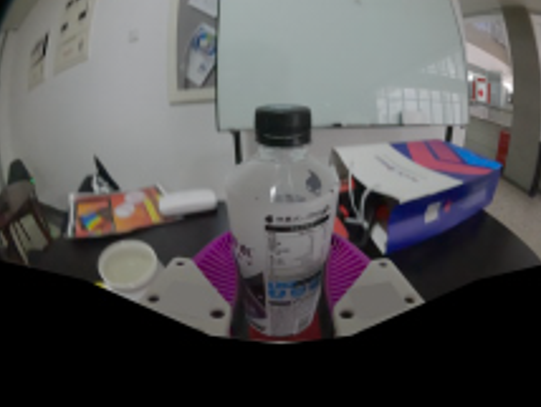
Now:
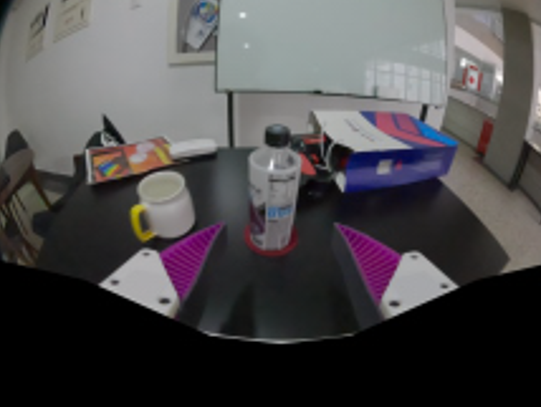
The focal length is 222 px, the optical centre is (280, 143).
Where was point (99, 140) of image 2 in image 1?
[90, 184]
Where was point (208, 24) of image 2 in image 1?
[210, 56]
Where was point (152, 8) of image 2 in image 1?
[150, 42]
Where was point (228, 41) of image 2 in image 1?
[229, 72]
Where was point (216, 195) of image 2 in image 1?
hidden
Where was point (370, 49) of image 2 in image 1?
[389, 70]
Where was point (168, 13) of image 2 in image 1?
[166, 47]
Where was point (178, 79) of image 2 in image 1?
[180, 119]
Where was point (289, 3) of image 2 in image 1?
[295, 25]
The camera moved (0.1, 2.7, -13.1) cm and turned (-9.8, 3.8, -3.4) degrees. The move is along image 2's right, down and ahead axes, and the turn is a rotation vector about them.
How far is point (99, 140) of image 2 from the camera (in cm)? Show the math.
Match in image 1: (90, 184)
Lens distortion: too large to triangulate
Estimated depth ≈ 63.1 cm
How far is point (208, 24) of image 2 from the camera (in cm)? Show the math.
Match in image 1: (210, 56)
Lens distortion: too large to triangulate
Estimated depth ≈ 107.1 cm
